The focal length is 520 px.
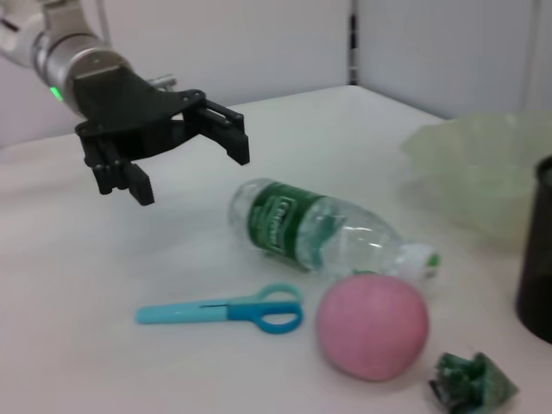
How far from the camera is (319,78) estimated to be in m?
0.943

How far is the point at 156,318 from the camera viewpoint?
38.3 centimetres

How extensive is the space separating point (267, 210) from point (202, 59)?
0.525m

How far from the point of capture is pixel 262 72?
90.7cm

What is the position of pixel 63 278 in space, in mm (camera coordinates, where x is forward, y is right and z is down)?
(449, -186, 60)

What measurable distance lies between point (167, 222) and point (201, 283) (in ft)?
0.392

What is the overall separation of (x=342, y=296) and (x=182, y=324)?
5.20 inches

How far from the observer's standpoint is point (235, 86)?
905 millimetres

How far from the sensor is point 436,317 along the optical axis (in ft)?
1.207

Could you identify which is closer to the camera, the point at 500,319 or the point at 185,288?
the point at 500,319

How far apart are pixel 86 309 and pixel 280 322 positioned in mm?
154

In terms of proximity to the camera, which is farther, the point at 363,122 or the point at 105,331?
the point at 363,122

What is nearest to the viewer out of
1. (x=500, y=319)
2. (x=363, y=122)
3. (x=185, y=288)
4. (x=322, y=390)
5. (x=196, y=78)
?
(x=322, y=390)

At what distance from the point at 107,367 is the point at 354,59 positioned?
2.485ft

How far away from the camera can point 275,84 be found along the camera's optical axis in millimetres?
923

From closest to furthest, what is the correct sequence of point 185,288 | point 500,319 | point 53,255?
point 500,319 < point 185,288 < point 53,255

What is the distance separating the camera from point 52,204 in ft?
1.923

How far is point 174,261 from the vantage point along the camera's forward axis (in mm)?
459

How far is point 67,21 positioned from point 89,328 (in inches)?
9.23

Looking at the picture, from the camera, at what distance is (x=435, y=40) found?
73.7 cm

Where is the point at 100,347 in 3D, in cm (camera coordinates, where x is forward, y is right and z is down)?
(36.7, -12.6, 9.7)

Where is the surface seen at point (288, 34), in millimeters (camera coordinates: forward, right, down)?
(892, 12, -294)

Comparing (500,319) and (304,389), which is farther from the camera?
(500,319)
